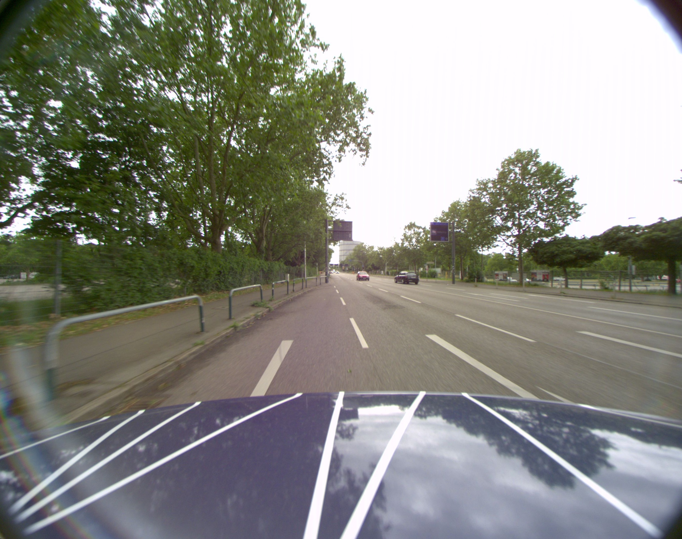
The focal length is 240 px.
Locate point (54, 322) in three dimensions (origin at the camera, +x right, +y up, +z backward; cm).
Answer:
(-725, -125, -604)

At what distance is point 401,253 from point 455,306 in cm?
4522

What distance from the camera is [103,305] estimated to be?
711cm

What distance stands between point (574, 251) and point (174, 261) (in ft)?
90.2

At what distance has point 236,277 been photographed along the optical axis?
1535 cm

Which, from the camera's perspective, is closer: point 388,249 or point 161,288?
point 161,288

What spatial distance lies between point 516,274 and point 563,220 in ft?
22.5

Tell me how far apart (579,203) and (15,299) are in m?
32.3

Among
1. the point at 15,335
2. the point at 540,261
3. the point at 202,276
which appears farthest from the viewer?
the point at 540,261

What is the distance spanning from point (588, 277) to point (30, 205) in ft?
130

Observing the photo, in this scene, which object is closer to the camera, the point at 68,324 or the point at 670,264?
the point at 68,324

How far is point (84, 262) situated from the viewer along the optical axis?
668cm

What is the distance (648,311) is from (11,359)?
1875 cm

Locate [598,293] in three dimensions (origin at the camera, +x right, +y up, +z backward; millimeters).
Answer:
(16543, -1398, -15441)

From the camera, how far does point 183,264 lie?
1054 cm

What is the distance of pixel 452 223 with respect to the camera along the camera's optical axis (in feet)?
97.7

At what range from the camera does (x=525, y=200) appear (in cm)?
2100

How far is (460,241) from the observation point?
114ft

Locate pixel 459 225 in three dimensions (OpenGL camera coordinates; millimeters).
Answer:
(15260, 6053, -31193)

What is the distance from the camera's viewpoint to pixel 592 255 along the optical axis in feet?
62.4

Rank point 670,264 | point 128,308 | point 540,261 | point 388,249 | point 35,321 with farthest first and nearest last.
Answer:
point 388,249
point 540,261
point 670,264
point 128,308
point 35,321

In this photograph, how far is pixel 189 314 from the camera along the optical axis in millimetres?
8511

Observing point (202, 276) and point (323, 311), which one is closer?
point (323, 311)
